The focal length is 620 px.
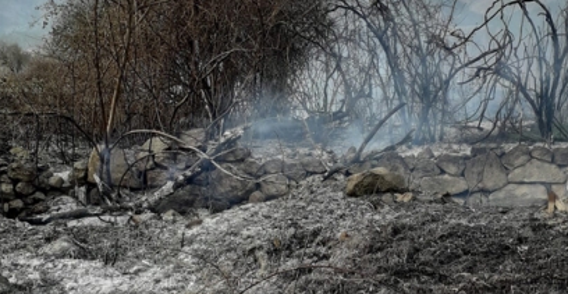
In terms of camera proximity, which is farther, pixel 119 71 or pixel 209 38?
pixel 209 38

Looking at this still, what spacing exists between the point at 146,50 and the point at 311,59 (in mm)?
2662

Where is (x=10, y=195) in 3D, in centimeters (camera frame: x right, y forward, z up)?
(-261, 616, -47)

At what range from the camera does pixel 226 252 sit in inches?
166

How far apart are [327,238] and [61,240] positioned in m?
1.84

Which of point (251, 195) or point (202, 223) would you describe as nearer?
point (202, 223)

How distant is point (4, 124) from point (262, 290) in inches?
213

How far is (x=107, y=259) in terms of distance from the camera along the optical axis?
4.19m

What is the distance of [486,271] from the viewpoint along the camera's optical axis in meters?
3.26

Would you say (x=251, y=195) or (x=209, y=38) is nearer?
(x=251, y=195)

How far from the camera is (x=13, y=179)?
6242 mm

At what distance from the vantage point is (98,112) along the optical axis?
23.1 ft

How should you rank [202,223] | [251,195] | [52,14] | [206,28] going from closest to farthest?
[202,223] < [251,195] < [206,28] < [52,14]

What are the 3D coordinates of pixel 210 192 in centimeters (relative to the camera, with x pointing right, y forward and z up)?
(-70, 603, -44)

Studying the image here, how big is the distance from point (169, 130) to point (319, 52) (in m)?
2.69

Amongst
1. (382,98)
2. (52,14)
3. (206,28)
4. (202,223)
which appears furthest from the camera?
(52,14)

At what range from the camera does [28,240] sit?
451 cm

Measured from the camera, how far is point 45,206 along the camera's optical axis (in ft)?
20.0

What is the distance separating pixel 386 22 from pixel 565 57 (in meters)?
2.20

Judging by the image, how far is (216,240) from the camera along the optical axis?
14.7 feet

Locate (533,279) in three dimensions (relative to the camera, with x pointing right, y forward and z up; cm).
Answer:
(128, 307, -68)

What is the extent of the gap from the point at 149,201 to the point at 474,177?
3366mm

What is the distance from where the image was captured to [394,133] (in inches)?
318
